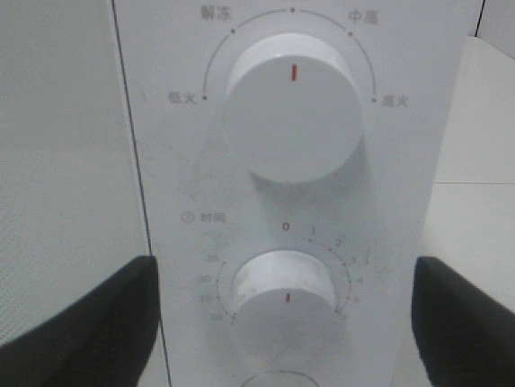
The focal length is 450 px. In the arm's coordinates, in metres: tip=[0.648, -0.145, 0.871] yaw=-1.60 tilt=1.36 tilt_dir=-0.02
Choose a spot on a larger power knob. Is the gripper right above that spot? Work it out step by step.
Larger power knob: pixel (292, 116)
Going straight down, the gripper lands: below the image
Error right in the image: about 0.001 m
Error up in the image: about 0.023 m
Image right, in the arm's axes = (cos(yaw), sin(yaw)) = (cos(-1.60), sin(-1.60)) = (-0.029, -1.000)
Image up, in the arm's axes = (-sin(yaw), cos(yaw)) = (1.000, -0.029)
Move = error right * image right + error up * image up = 0.001 * (-0.029, -1.000) + 0.023 * (1.000, -0.029) = (0.023, -0.002) m
Goal = tip + move = (0.648, -0.145) + (0.023, -0.002) = (0.671, -0.147) m
Distance to move = sqrt(0.023^2 + (-0.002)^2) = 0.023 m
Lined up (within 0.02 m)? 0.023 >= 0.02, so no
